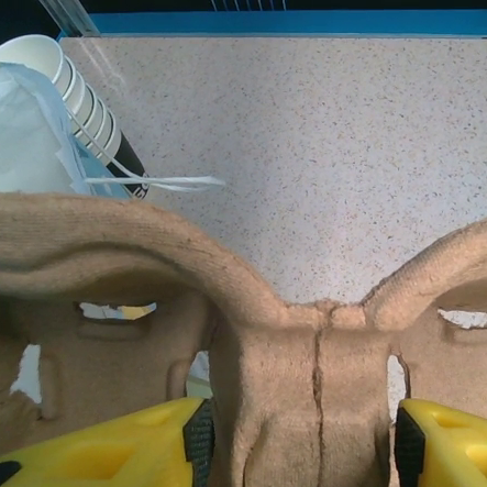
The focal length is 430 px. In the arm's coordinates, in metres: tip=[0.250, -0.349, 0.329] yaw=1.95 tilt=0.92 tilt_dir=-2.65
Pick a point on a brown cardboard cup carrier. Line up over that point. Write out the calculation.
Brown cardboard cup carrier: pixel (301, 458)
Where the gripper would land: (301, 420)
Gap right in the picture ≈ 0.002 m
Gap up in the picture ≈ -0.008 m
Picture right, in the arm's axes = (cos(yaw), sin(yaw)) = (cos(1.95), sin(1.95)) = (-0.370, 0.929)
Picture up, in the arm's axes = (-sin(yaw), cos(yaw)) = (-0.929, -0.370)
Move = gap right × picture right + gap up × picture up = 0.002 × (-0.370, 0.929) + (-0.008) × (-0.929, -0.370) = (0.007, 0.005) m
Target = tip + move = (0.250, -0.349) + (0.007, 0.005) = (0.257, -0.344) m
Distance to move = √(0.007² + 0.005²) = 0.009 m
Lined up before moving (within 0.02 m)? 0.009 < 0.02, so yes
